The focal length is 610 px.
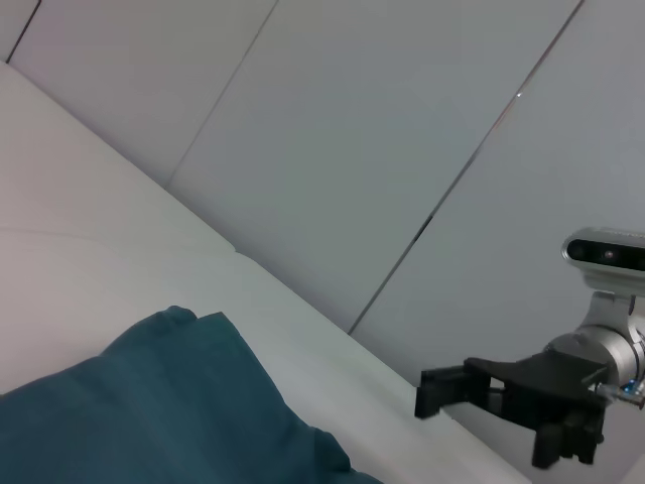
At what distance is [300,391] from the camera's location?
579 millimetres

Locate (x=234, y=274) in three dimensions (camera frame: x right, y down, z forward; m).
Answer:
(-0.104, 0.037, 0.787)

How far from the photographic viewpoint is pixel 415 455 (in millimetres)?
607

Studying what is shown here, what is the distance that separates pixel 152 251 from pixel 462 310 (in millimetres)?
410

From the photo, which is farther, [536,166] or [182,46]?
[182,46]

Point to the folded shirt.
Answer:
(152, 402)

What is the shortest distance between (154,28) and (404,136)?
469 millimetres

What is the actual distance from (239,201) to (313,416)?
1.581 ft

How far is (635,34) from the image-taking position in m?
0.757

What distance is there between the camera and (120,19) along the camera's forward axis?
1047mm

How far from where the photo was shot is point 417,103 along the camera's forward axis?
854 millimetres

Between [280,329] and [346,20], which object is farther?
[346,20]

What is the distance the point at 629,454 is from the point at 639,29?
0.513 meters

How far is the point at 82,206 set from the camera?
68.3 centimetres

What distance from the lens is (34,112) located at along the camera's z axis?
3.057 ft

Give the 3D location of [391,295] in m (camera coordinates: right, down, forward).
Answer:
(0.106, 0.071, 0.861)

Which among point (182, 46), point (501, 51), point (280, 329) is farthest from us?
point (182, 46)

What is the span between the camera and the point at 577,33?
0.780 meters
